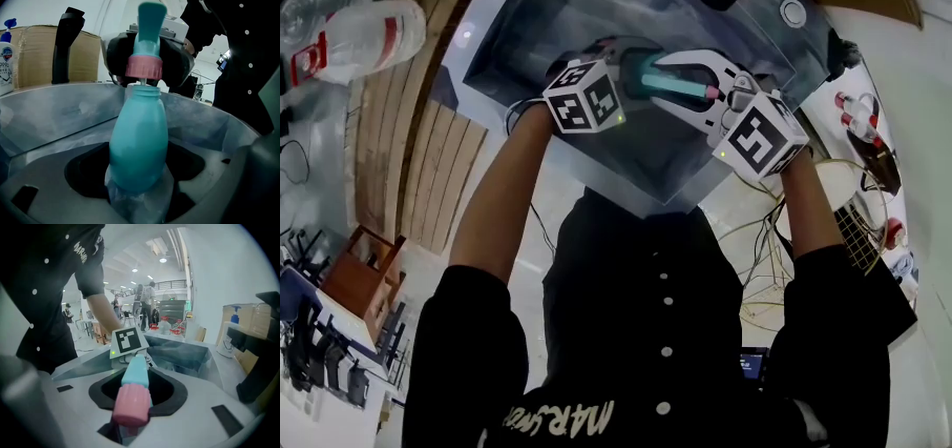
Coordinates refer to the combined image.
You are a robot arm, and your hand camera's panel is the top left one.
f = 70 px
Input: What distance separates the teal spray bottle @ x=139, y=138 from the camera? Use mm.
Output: 57
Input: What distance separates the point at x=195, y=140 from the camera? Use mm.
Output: 189
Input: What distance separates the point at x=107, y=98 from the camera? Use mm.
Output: 219
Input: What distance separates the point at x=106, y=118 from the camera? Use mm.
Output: 245
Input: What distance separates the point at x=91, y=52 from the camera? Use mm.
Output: 204
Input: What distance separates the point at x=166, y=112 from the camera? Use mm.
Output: 217
